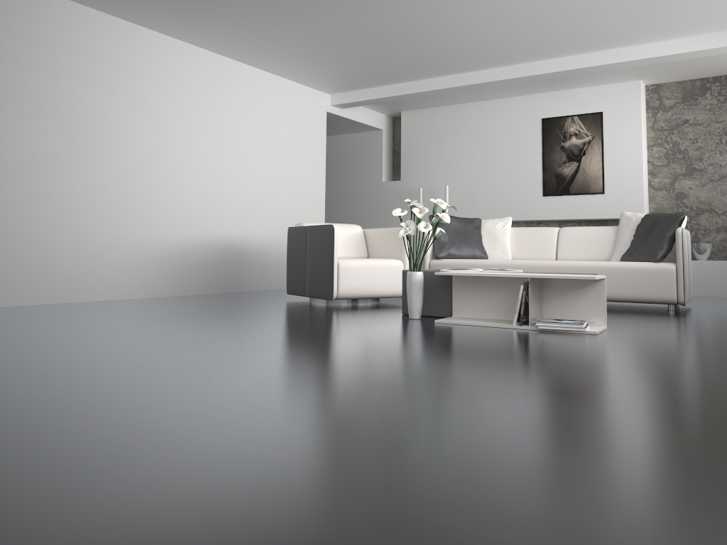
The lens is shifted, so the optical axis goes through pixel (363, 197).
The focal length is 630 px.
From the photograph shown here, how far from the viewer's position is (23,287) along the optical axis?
4.79 metres

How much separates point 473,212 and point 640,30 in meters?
3.35

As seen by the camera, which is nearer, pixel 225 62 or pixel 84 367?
pixel 84 367

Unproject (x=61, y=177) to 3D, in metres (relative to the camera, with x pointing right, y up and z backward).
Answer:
(-2.45, 0.17, -5.08)

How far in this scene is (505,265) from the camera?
219 inches

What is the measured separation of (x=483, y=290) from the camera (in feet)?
13.3

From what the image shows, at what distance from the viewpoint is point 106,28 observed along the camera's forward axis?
5.48 m

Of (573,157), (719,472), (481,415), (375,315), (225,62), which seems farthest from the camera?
(573,157)

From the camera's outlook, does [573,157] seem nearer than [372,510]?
No

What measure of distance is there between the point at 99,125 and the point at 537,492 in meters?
5.10

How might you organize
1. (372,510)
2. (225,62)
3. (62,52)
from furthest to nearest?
(225,62), (62,52), (372,510)

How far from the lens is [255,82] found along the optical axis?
7.04m

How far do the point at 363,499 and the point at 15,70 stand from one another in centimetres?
482

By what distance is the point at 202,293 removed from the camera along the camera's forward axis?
20.6ft

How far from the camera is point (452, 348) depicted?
288cm

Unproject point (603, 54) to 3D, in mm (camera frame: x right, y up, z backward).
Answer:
(2431, 1454, -6341)

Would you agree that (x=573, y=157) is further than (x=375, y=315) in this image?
Yes

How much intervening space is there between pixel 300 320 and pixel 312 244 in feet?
4.59

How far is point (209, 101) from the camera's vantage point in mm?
6444

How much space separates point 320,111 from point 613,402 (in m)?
6.55

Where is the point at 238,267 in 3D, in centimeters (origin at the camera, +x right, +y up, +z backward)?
(-134, -75, -670)

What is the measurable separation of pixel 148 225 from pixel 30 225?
1.10 m

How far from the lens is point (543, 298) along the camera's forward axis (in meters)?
3.85
